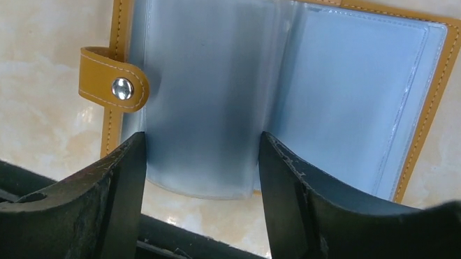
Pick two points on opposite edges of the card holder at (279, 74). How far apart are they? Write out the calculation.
True size: about 17.1 cm
Opposite edges: (80, 60), (429, 127)
Size in the image = sqrt((429 - 80)^2 + (127 - 60)^2) = 355 px
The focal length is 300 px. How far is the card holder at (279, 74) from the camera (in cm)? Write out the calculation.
Depth = focal length * true size / size in the image = 300 * 17.1 / 355 = 14.5 cm
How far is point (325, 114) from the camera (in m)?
0.145
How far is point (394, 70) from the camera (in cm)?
14.2
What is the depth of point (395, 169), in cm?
15.3
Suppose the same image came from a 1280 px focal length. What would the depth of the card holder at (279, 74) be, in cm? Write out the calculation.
Depth = focal length * true size / size in the image = 1280 * 17.1 / 355 = 61.7 cm
